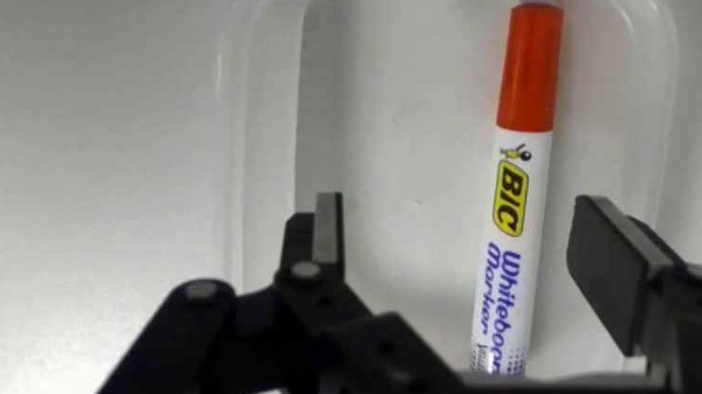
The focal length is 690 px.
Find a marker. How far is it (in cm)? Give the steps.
Location: (511, 249)
Edge pixels: (493, 186), (545, 191)
Span in the image = √((545 - 493)² + (191 - 186)²) = 52 px
Physical span ≈ 1.6 cm
Distance from the camera = focal length · physical span / span in the image = 690 · 1.6 / 52 = 21.2 cm
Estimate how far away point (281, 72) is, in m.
0.22
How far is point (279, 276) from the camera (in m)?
0.12
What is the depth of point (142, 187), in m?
0.24
